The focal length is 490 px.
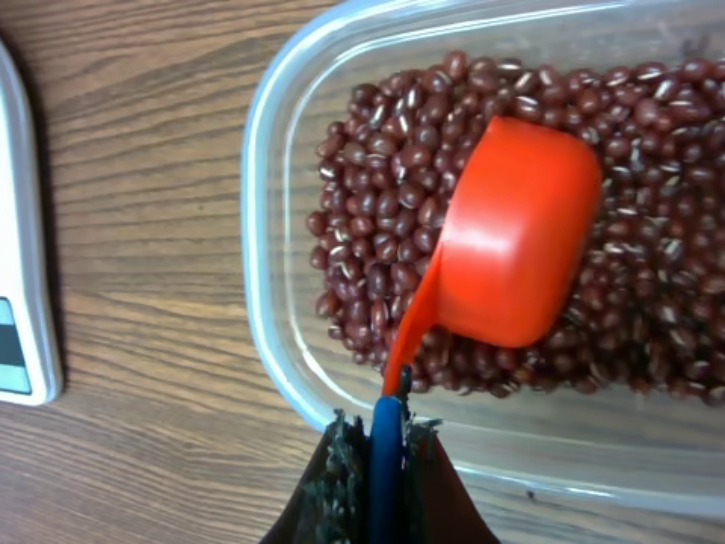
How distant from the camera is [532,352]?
133mm

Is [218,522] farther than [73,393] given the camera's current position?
No

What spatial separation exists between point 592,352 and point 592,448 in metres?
0.062

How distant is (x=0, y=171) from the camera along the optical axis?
0.837 ft

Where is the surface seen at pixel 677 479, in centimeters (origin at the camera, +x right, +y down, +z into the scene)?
(10.9, 7.2, 16.1)

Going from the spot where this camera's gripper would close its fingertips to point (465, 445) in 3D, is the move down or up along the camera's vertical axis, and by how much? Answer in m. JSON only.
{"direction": "down", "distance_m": 0.034}

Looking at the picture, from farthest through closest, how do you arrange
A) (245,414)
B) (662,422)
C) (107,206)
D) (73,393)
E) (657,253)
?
1. (73,393)
2. (107,206)
3. (245,414)
4. (662,422)
5. (657,253)

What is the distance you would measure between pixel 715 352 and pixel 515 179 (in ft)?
0.233

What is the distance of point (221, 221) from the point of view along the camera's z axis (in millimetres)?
231

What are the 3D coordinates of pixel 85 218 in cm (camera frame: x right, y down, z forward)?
(-14.5, -2.8, 26.7)

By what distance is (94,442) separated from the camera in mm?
281

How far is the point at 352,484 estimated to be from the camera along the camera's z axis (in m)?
0.068

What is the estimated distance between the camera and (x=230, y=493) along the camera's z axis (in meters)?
0.245

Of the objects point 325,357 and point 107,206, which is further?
point 107,206

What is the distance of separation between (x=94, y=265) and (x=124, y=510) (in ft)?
0.443

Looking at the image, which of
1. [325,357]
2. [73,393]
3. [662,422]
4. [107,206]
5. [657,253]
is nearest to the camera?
[657,253]

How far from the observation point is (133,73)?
0.800 feet

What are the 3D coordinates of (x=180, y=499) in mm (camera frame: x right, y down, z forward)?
(-93, 117, 259)

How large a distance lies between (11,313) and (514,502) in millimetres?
262

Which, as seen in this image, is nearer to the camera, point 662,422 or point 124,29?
point 662,422

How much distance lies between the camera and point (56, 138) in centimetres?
27.0

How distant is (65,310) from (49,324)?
0.41 inches

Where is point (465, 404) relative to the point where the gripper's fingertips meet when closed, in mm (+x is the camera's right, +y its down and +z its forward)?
(34, 17, 96)

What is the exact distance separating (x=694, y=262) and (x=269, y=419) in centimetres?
18.3

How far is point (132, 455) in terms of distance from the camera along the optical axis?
270 mm

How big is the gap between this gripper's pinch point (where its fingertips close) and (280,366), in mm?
50

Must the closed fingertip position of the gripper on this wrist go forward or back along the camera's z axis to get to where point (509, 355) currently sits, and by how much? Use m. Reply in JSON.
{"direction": "forward", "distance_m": 0.038}
